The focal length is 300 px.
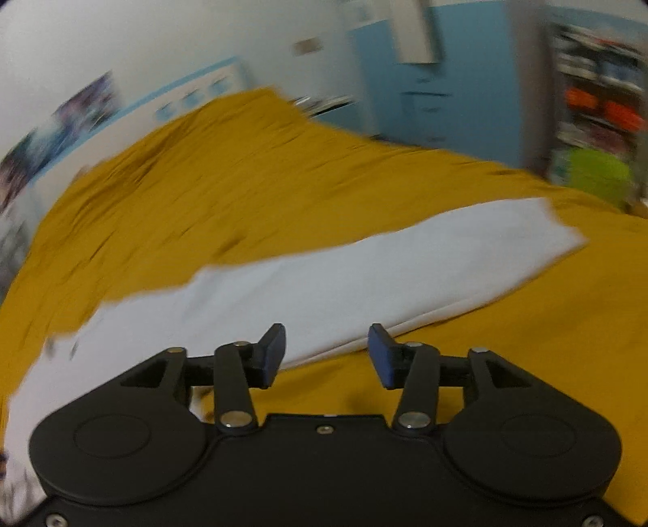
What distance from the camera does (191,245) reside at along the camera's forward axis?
0.489 metres

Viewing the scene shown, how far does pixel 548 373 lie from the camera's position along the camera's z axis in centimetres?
14.9

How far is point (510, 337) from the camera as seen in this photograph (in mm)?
182

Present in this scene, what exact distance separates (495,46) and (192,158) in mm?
1373

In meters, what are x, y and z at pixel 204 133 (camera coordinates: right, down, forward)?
(-0.563, -0.601, 1.229)

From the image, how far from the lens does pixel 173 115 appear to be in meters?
1.383

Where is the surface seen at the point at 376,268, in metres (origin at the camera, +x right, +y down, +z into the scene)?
(0.047, 0.005, 0.278)

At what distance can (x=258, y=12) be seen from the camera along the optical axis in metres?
1.313

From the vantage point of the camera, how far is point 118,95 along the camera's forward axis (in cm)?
120.3

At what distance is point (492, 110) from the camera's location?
1.092 metres

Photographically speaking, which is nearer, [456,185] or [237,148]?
[456,185]

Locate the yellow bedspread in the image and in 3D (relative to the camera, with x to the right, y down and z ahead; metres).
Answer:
(243, 182), at (-0.195, -0.191, 0.678)

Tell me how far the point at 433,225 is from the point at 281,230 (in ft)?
0.720

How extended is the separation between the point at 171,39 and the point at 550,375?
6.531 feet

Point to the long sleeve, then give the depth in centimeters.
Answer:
[405,263], 27.0 centimeters

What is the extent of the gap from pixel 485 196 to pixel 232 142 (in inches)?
40.66

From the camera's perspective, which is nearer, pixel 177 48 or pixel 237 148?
pixel 237 148

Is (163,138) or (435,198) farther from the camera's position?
(163,138)

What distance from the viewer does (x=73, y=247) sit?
886 millimetres
